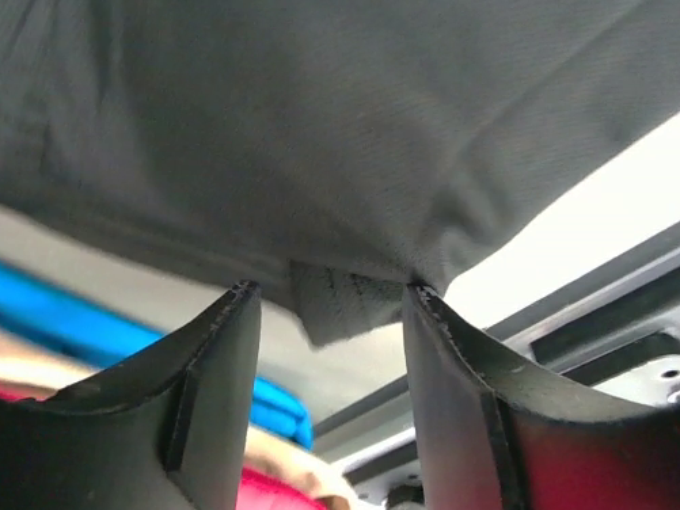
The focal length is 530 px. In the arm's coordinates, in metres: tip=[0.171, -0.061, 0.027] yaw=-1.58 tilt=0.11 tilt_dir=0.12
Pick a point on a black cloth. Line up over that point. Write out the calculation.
Black cloth: pixel (320, 102)
Going straight down, the gripper lands at: (330, 251)
Gap right in the image ≈ -0.001 m
Gap up in the image ≈ 0.050 m
Image right, in the arm's axes = (cos(yaw), sin(yaw)) = (cos(-1.58), sin(-1.58)) = (-0.009, -1.000)
Image up, in the arm's axes = (-sin(yaw), cos(yaw)) = (1.000, -0.009)
Move = gap right × image right + gap up × image up = -0.001 × (-0.009, -1.000) + 0.050 × (1.000, -0.009) = (0.050, 0.001) m
Goal = tip + move = (0.171, -0.061) + (0.050, 0.001) = (0.221, -0.060) m
Length of the move = √(0.050² + 0.001²) = 0.050 m
Already lined up (within 0.02 m)? 0.050 ≥ 0.02, so no
